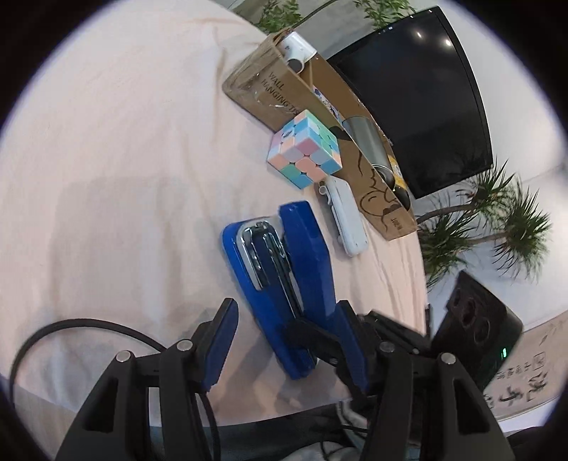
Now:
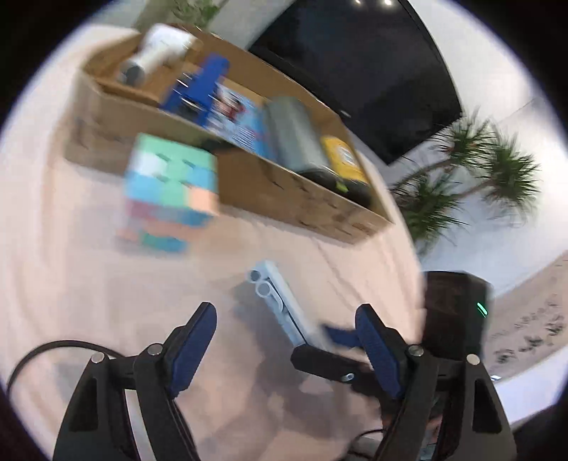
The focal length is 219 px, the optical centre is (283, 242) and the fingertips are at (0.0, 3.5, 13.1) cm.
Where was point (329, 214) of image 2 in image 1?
[381, 205]
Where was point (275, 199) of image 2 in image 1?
[354, 181]
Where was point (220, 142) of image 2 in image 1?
[342, 131]
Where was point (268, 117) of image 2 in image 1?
[352, 127]
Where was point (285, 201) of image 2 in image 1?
[358, 186]
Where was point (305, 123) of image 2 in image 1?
[376, 138]
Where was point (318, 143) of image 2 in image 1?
[383, 156]
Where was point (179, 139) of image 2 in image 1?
[321, 119]
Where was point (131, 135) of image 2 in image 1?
[293, 103]
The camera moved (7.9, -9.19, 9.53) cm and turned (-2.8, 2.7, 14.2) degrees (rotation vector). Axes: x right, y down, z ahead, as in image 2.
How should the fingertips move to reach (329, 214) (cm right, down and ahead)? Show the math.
Same point in image 1: (381, 205)
Lens distortion: too large to triangulate
Estimated depth ≈ 27.6 cm
Right of the camera ≈ 5.9 cm
Down from the camera ≈ -3.7 cm
Offset = (right, down, depth) - fingertips = (5.9, -3.7, 27.6) - (0.0, 3.5, 13.1) = (5.9, -7.2, 14.5) cm
If I closed now, would that point be between the fingertips? no
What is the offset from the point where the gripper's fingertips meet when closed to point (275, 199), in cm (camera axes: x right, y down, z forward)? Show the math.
Same point in image 1: (354, 181)
Lens distortion: too large to triangulate
Estimated depth ≈ 23.5 cm
Right of the camera ≈ -0.9 cm
Down from the camera ≈ -4.8 cm
Offset = (right, down, depth) - fingertips = (-0.9, -4.8, 23.5) - (0.0, 3.5, 13.1) = (-0.9, -8.3, 10.4) cm
If I closed now, would that point be between the fingertips? no
